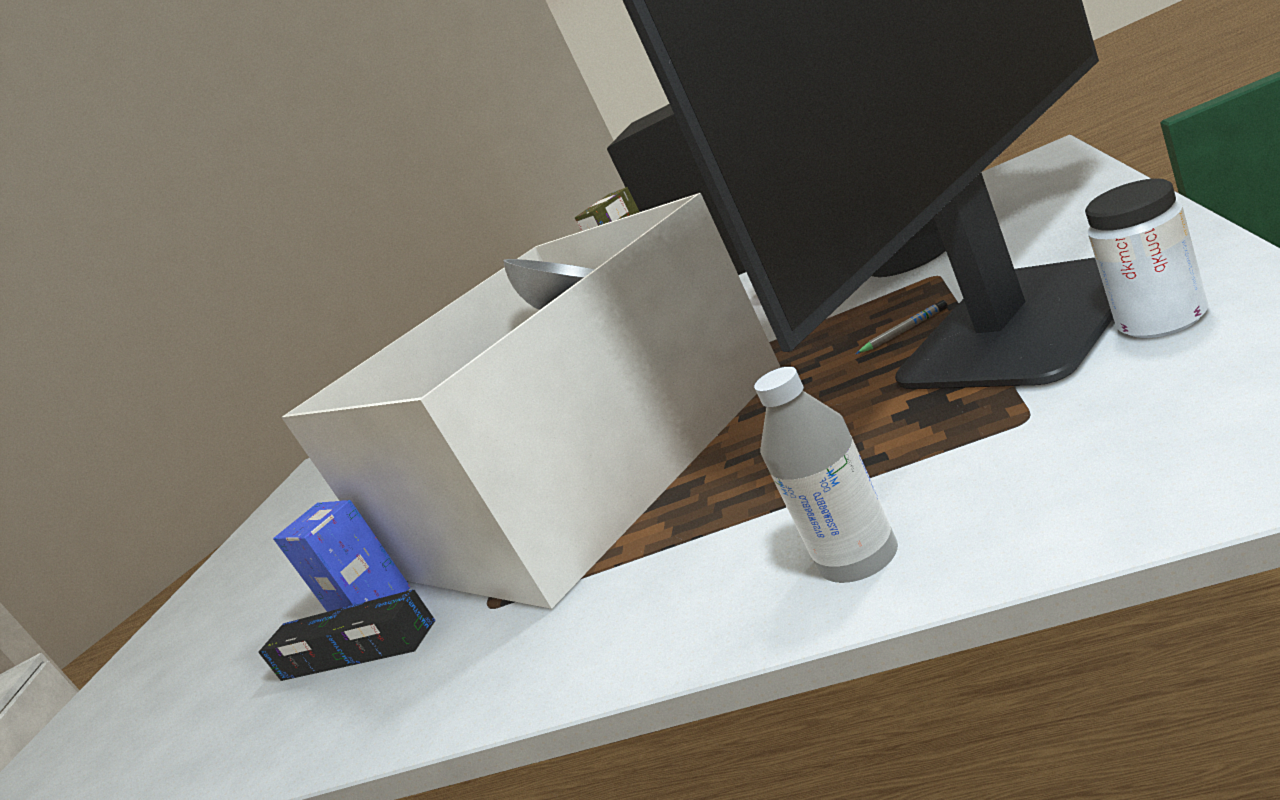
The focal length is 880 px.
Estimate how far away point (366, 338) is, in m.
4.72
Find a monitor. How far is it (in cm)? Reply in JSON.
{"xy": [879, 156], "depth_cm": 69.2}
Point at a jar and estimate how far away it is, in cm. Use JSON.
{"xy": [1146, 258], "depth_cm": 68.0}
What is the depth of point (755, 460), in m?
0.84
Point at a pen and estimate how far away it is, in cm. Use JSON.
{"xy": [904, 326], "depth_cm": 93.5}
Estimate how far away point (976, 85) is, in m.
0.78
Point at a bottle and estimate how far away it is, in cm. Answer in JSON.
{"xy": [823, 481], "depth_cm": 59.0}
